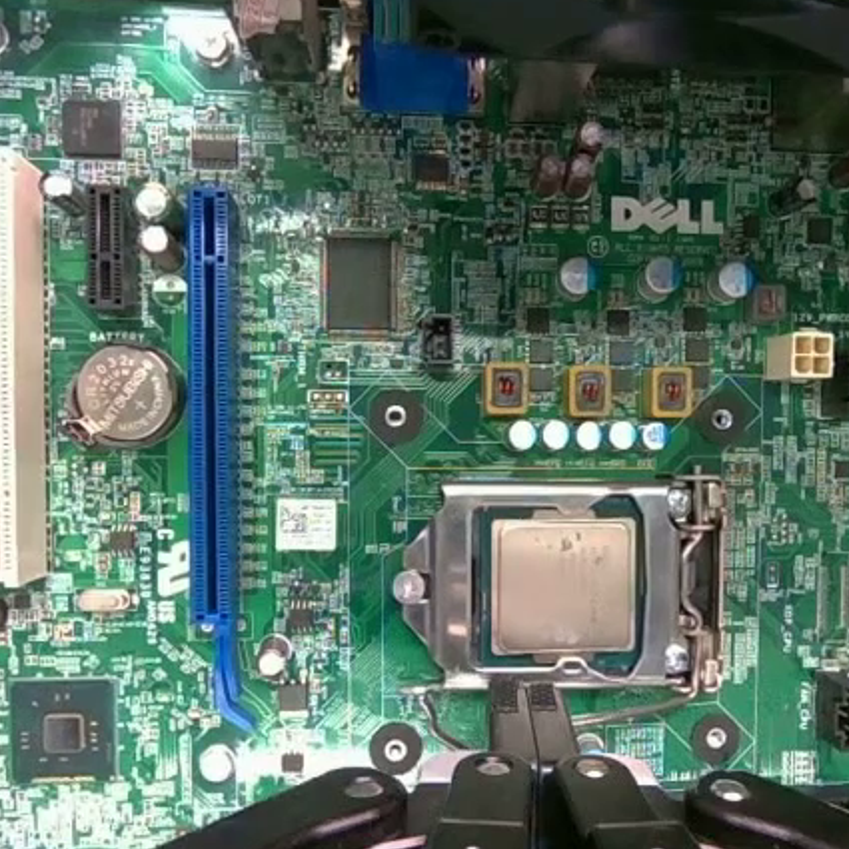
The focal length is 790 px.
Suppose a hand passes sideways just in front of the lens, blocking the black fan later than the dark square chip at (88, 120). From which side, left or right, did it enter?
left
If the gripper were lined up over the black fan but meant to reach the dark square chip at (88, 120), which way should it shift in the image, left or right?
left
